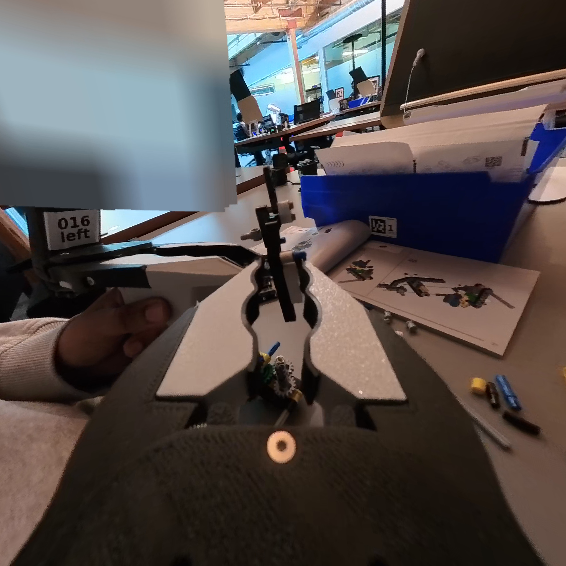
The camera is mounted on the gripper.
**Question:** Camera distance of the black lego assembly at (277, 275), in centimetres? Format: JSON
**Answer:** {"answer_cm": 15.0}

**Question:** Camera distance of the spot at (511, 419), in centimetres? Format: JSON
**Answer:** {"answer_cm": 14.4}

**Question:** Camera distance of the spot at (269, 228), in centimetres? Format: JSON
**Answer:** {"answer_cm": 15.4}

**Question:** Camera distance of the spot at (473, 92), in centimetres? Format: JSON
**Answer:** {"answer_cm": 32.8}

